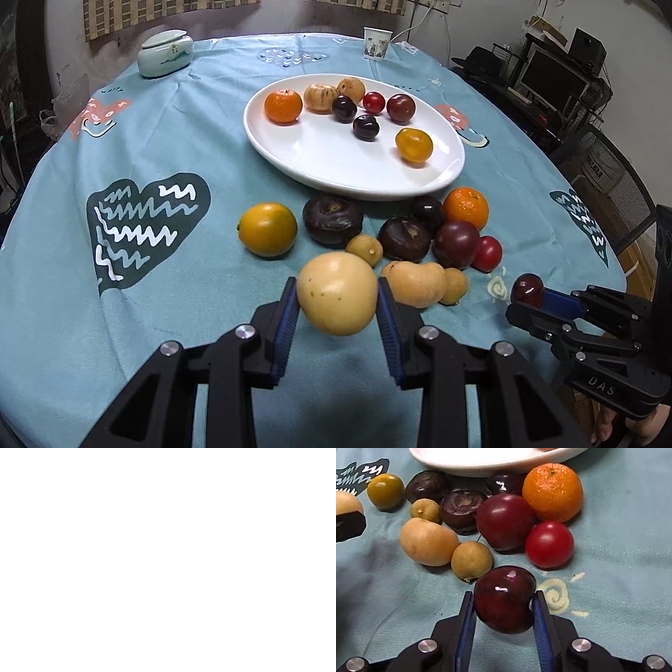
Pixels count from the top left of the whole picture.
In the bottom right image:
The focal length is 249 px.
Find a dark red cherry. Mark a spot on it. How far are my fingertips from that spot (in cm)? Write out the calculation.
Where the fingertips would meet: at (507, 604), depth ~ 12.9 cm
Dark red cherry: at (506, 603), depth ~ 10.7 cm
Forward = object depth - fingertip depth = 10.7 - 12.9 = -2.2 cm
Right of the fingertips ~ -0.1 cm
Down from the fingertips ~ -0.7 cm
Distance = sqrt(forward**2 + right**2 + down**2) = sqrt((-2.2)**2 + (-0.1)**2 + (-0.7)**2) = 2.3 cm
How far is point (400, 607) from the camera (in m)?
0.17
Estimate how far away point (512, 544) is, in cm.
17.0
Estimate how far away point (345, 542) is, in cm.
23.1
